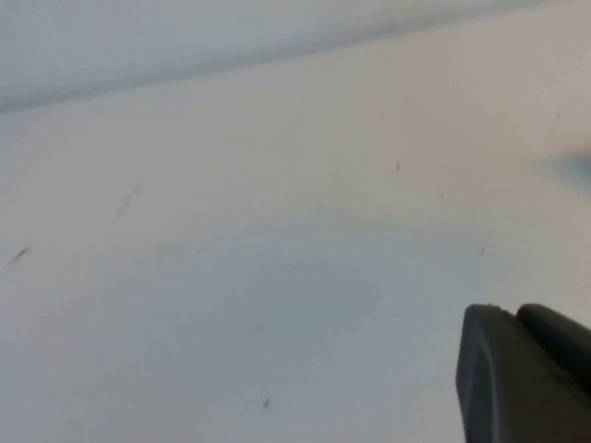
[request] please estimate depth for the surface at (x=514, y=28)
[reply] 18.1 inches.
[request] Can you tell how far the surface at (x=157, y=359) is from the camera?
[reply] 10.2 inches.
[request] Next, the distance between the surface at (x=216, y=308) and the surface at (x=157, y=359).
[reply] 1.5 inches.
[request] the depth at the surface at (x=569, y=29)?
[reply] 17.4 inches.
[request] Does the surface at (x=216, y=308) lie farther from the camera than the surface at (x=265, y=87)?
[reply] Nope.
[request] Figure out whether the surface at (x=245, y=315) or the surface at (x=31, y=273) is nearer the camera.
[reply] The surface at (x=245, y=315).
